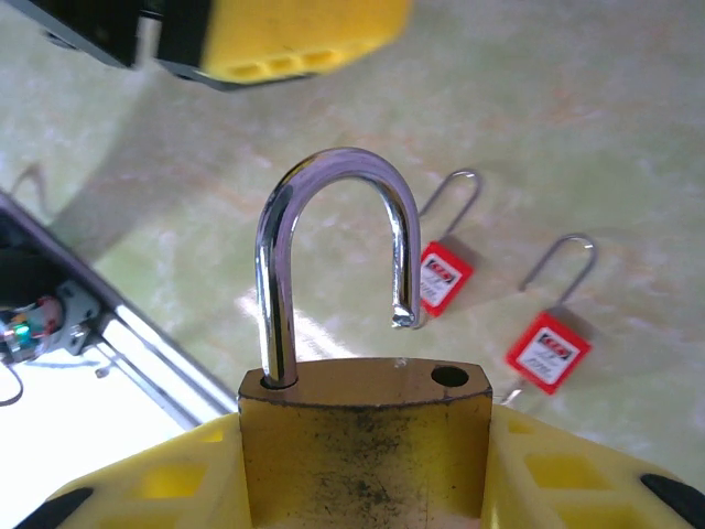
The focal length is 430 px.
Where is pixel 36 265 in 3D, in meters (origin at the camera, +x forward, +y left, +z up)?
(0.441, 0.331, 0.000)

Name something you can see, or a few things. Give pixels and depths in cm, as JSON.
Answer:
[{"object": "table", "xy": [573, 132], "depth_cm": 30.7}]

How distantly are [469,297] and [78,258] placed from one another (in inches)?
15.72

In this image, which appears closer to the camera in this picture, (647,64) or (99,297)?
(647,64)

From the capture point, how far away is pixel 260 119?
38.2 centimetres

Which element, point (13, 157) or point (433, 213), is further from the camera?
point (13, 157)

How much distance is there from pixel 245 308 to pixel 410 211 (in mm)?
319

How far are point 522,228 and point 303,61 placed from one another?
236 mm

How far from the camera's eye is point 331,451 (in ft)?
0.25

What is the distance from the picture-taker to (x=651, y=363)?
29.5 cm

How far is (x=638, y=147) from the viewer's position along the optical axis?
295mm

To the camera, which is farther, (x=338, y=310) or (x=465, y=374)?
(x=338, y=310)

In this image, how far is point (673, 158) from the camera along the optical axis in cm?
28.9

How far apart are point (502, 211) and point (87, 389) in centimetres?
44.6

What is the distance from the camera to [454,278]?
12.36 inches

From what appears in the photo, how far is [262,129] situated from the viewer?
0.38 metres

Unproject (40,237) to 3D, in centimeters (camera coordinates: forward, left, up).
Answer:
(46.4, 34.5, 3.0)

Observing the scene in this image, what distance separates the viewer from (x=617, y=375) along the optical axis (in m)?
0.30
